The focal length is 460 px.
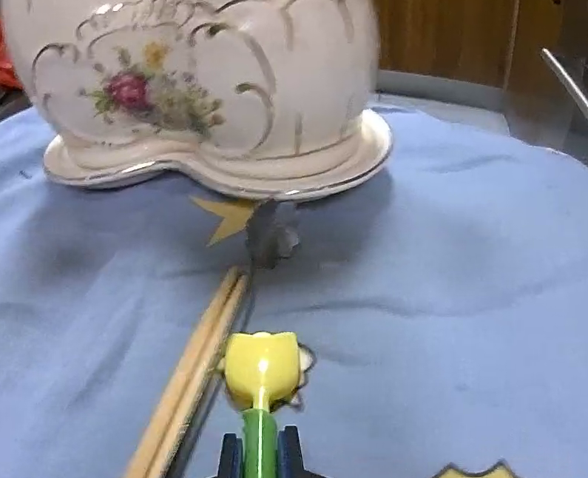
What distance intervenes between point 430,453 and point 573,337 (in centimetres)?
7.7

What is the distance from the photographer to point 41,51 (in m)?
0.16

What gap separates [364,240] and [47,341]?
133 mm

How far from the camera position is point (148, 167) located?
0.21m

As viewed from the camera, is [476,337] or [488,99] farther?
[488,99]

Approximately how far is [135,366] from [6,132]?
0.25 metres

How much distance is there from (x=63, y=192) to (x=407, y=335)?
0.19m

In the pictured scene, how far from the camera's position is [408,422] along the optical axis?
126mm

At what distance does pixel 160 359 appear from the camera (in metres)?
0.15

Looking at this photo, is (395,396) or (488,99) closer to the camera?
(395,396)

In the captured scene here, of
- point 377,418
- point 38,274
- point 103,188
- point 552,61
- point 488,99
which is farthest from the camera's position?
point 488,99

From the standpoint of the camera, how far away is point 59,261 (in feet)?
0.62

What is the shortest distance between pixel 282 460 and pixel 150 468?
0.05 m

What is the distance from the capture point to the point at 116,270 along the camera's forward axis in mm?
181

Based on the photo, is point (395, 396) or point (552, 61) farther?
point (552, 61)

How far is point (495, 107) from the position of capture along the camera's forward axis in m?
1.44

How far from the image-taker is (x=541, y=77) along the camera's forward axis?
0.99 meters

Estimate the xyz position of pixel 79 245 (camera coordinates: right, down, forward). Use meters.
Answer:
(-0.098, 0.000, 0.195)

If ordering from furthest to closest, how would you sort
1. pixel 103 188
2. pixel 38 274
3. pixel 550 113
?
pixel 550 113 > pixel 103 188 > pixel 38 274

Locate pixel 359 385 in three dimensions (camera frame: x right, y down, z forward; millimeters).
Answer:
(21, 45, 137)

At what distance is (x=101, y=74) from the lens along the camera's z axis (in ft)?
0.56

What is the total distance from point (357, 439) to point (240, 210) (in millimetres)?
118

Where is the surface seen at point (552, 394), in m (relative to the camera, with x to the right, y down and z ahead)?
(0.089, 0.047, 0.129)
